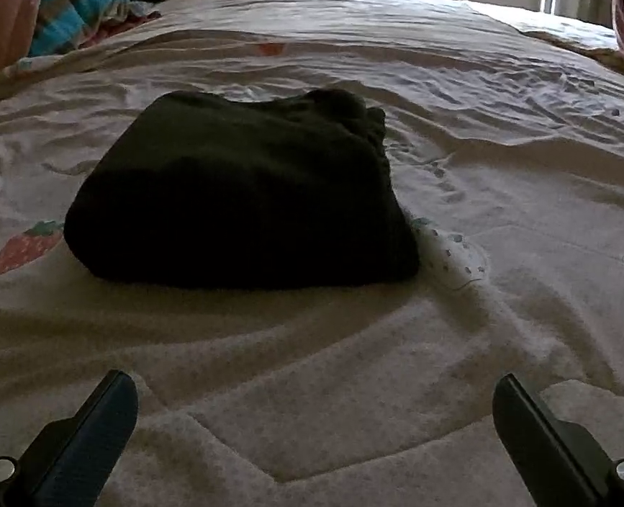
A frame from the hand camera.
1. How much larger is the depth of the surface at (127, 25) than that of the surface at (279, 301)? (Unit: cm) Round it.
About 79 centimeters
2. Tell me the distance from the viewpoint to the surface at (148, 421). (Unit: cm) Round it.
About 16 centimeters
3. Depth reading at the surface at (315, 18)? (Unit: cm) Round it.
About 98 centimeters
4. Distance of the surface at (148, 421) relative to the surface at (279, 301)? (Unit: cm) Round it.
About 9 centimeters
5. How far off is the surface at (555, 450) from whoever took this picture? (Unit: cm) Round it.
About 7 centimeters
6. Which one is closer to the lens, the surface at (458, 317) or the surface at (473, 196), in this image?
The surface at (458, 317)
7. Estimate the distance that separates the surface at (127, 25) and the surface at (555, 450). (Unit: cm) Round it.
About 127 centimeters
